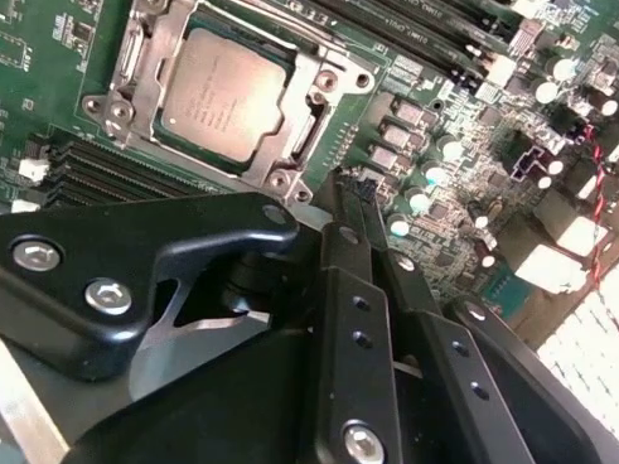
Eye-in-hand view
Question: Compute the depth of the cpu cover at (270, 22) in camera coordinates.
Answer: 18.5 cm

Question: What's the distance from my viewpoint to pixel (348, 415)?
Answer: 6.7 cm

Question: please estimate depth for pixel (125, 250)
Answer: 8.3 cm

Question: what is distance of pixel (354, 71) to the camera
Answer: 19.2 cm

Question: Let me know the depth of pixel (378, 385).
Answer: 7.5 cm

